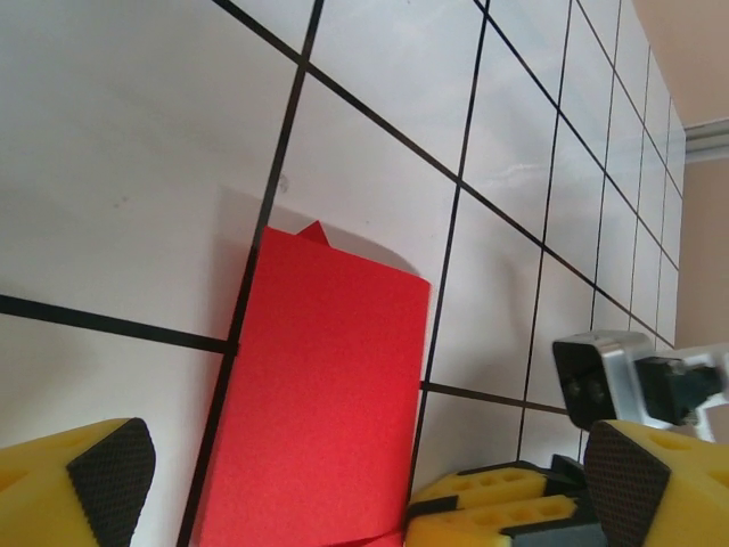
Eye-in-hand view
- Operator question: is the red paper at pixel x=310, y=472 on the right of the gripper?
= no
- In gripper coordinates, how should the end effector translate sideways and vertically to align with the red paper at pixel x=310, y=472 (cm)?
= left by 1.9 / down by 5.0
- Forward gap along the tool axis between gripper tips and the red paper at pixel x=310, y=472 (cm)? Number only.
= 3.4
